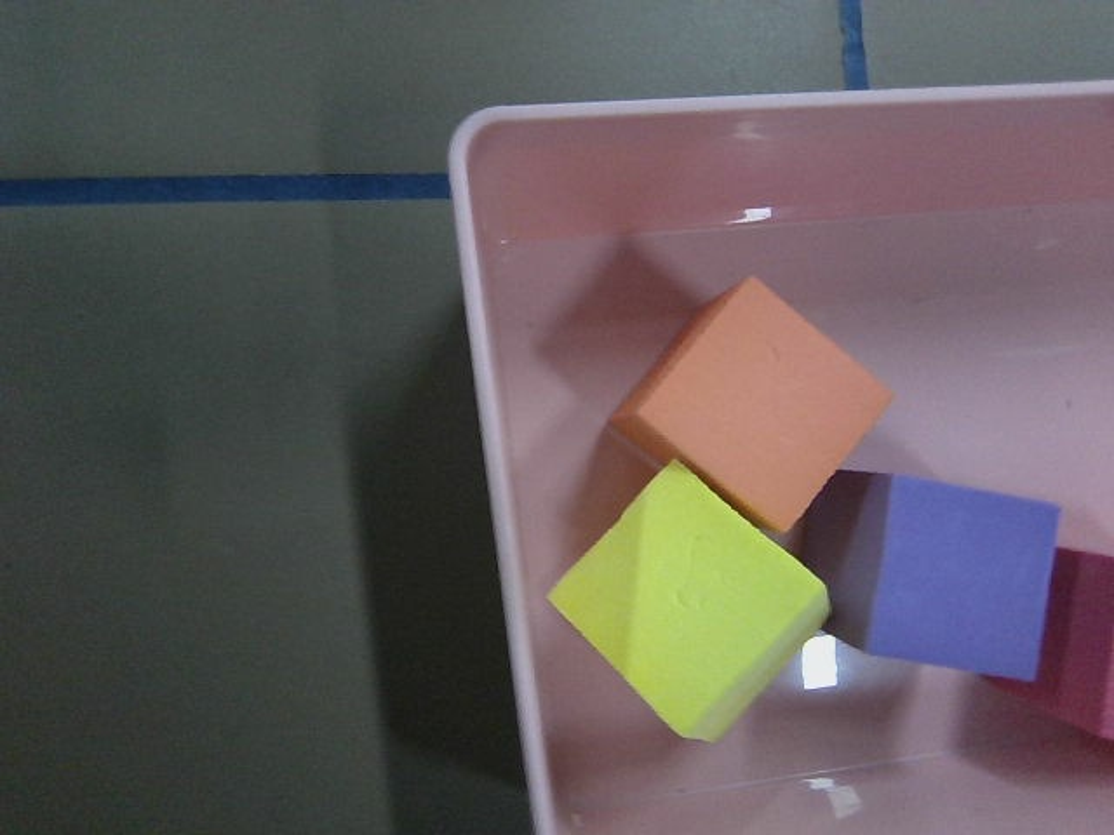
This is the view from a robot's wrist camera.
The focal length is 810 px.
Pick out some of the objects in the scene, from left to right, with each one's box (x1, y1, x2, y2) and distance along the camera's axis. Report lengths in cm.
1. pink plastic bin: [451, 82, 1114, 835], 34.2 cm
2. yellow cube: [548, 461, 829, 741], 26.9 cm
3. orange cube: [611, 278, 893, 531], 27.7 cm
4. blue cube: [802, 471, 1060, 680], 28.0 cm

